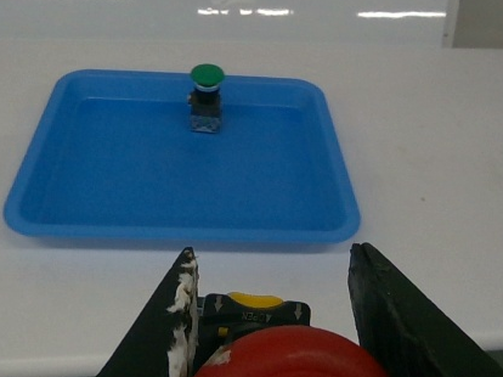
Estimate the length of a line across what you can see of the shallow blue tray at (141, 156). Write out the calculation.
Physical size ~ 33.0 cm
Edge pixels: (25, 153), (344, 163)
Size in pixels = sqrt((344 - 25)**2 + (163 - 153)**2) = 319 px
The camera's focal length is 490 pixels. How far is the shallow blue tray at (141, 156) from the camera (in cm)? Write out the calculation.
Distance from the camera = focal length * physical size / size in pixels = 490 * 33.0 / 319 = 50.7 cm
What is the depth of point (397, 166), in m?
0.572
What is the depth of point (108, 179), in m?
0.515
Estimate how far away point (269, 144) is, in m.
0.577
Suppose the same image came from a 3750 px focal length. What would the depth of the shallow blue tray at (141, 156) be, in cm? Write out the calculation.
Distance from the camera = focal length * physical size / size in pixels = 3750 * 33.0 / 319 = 387.9 cm
